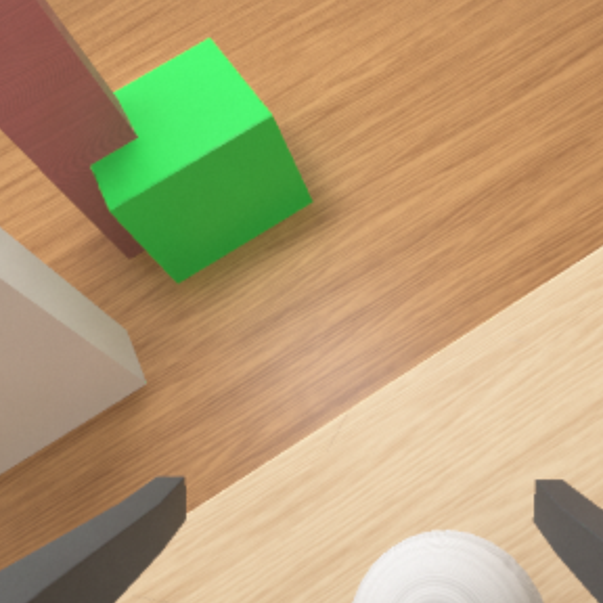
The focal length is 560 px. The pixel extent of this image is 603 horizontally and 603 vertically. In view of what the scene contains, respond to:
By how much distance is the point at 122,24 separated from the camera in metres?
2.513

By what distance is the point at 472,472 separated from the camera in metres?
0.230

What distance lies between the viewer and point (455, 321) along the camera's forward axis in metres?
1.249

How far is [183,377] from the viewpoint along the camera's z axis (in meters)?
1.424

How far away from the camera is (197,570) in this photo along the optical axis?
250mm

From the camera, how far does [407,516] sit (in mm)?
230
